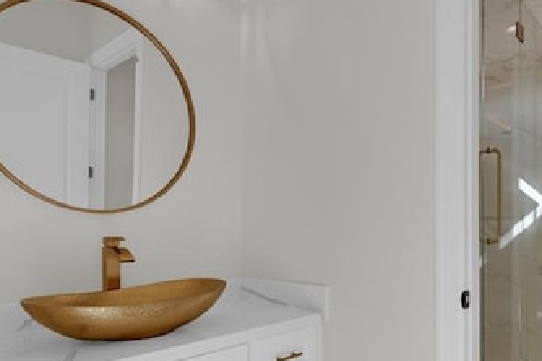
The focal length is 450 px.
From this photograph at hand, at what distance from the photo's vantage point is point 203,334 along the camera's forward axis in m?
1.44

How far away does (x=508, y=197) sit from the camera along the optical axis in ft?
7.41

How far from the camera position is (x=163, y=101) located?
200 cm

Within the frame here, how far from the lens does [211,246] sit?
6.77ft

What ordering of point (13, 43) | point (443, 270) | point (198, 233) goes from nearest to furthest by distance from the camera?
point (443, 270) → point (13, 43) → point (198, 233)

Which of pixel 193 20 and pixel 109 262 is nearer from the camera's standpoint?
pixel 109 262

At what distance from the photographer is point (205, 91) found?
212cm

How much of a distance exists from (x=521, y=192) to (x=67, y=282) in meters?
2.31

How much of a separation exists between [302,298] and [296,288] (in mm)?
53

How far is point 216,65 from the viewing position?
2172 millimetres

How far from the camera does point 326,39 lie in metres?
1.82

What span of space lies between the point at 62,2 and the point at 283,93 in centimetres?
85

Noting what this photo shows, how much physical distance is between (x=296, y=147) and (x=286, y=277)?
21.9 inches

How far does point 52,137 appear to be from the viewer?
1707mm

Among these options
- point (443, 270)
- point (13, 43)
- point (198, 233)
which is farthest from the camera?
point (198, 233)

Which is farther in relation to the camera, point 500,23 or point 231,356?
point 500,23

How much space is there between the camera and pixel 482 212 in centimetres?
194

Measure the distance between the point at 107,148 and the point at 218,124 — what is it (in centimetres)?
51

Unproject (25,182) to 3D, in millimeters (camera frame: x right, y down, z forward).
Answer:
(-798, 20, 1623)

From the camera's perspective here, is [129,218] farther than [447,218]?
Yes

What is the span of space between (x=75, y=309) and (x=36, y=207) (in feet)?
1.80

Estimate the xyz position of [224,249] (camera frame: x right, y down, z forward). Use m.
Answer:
(-0.20, 0.33, 2.10)

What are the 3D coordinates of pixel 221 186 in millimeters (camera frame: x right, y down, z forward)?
(-214, 36, 2127)
